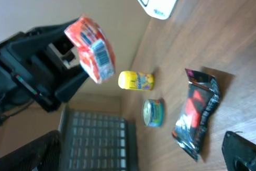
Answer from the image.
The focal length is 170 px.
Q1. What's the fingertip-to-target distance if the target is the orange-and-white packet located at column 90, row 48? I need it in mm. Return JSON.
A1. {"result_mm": 109}

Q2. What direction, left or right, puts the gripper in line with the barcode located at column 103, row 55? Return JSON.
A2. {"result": "left"}

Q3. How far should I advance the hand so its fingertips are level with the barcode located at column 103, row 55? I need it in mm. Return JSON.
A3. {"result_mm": 97}

